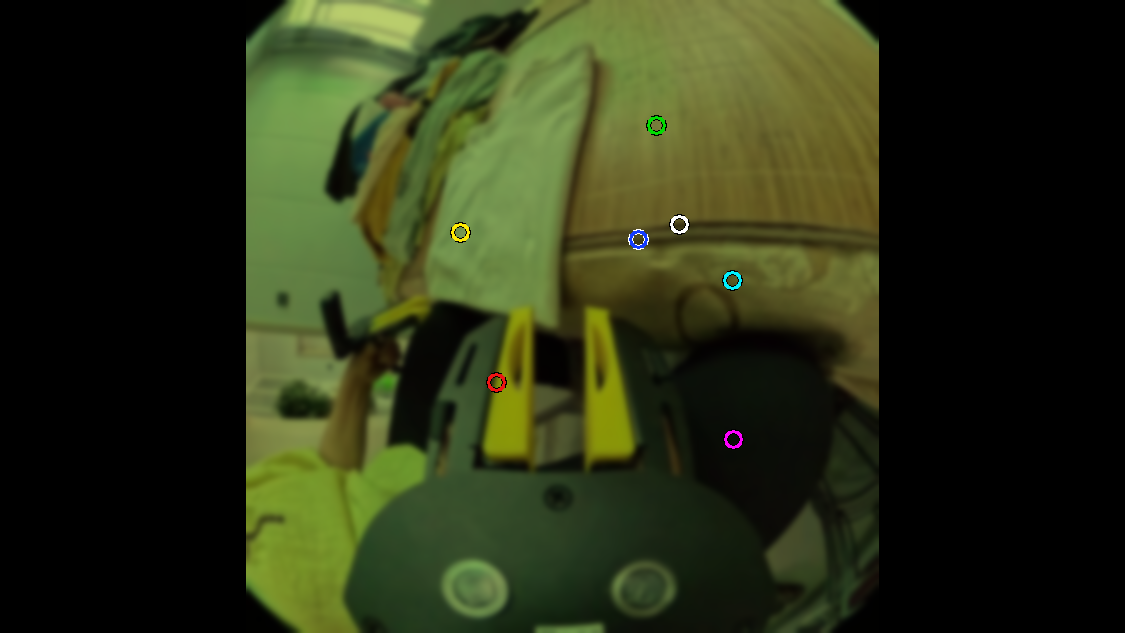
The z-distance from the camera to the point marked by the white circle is 4.6 in.
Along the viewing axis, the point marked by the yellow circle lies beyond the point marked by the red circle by 7.9 in.
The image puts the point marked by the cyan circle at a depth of 4.1 in.
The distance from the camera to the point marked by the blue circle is 5.4 in.
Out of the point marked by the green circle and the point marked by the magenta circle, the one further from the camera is the point marked by the green circle.
